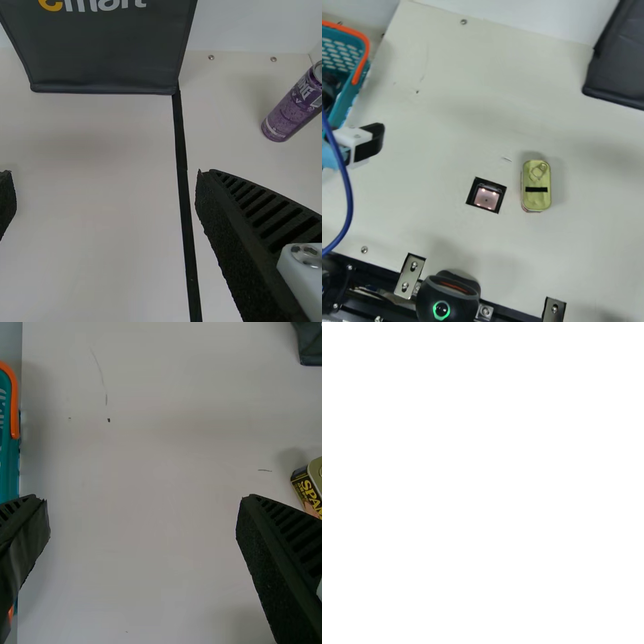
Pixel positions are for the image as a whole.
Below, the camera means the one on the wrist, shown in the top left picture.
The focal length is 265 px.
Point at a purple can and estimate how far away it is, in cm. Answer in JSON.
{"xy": [299, 104], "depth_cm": 40.4}
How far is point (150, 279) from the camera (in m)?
0.396
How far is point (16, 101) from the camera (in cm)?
53.2
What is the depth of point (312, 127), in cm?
51.4
